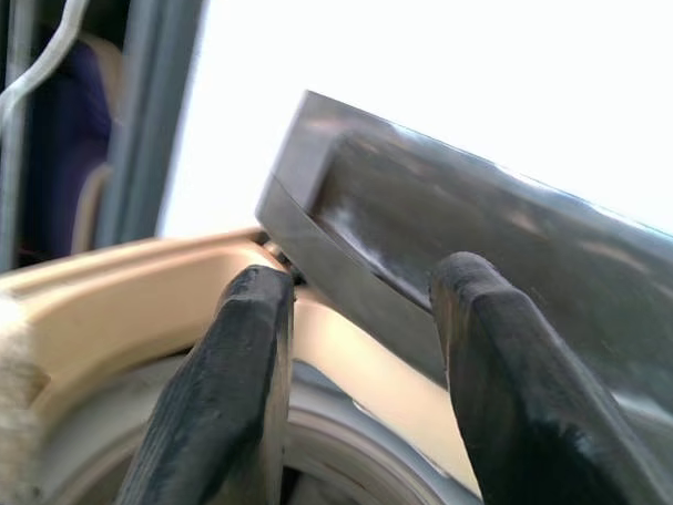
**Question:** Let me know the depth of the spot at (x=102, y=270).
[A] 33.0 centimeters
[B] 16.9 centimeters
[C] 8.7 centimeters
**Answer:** A

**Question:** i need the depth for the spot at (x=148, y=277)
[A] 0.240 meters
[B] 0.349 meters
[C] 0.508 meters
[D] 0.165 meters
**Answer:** B

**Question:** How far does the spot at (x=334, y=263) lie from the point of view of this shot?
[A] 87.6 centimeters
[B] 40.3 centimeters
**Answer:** B

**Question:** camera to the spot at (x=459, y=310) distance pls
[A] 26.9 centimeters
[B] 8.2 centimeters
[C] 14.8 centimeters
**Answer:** B

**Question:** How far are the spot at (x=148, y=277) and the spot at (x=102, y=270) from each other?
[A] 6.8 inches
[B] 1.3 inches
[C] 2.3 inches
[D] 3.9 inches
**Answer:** B

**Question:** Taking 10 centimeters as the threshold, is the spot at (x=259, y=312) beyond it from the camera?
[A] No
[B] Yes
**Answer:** A

